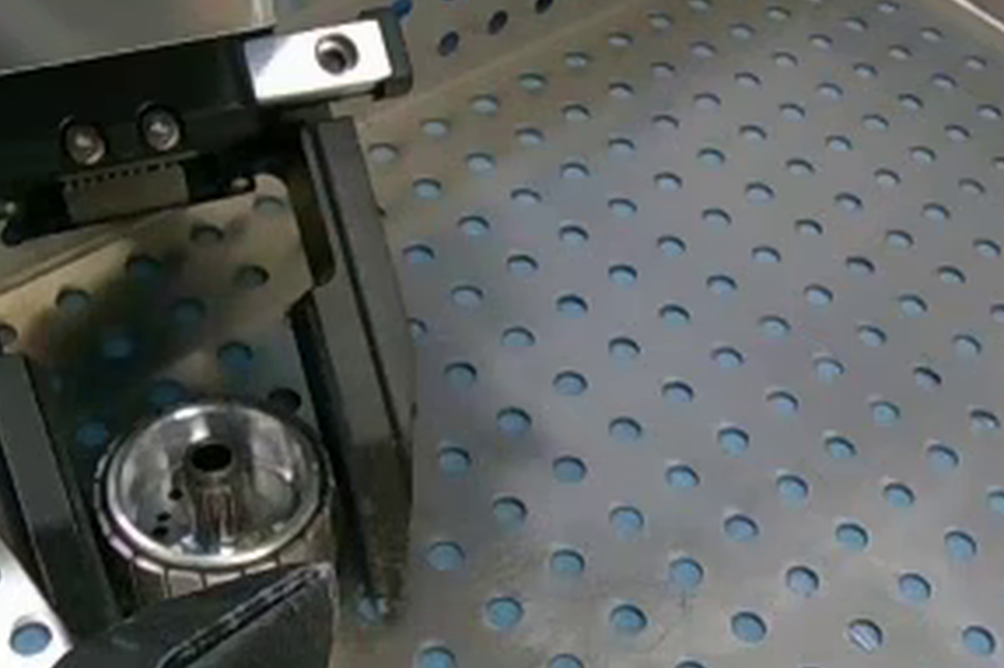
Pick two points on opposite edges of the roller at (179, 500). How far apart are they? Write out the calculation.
True span ≈ 3.5 cm
Endpoints: (100, 519), (328, 465)
Apparent span = √((328 − 100)² + (519 − 465)²) = 234 px
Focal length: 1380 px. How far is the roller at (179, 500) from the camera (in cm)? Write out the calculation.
Distance from the camera = focal length × true span / apparent span = 1380 × 3.5 / 234 = 20.6 cm
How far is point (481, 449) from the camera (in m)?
0.252
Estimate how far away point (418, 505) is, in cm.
24.2
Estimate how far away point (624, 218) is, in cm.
29.7
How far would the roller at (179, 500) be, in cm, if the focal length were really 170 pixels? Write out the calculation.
Distance from the camera = focal length × true span / apparent span = 170 × 3.5 / 234 = 2.5 cm
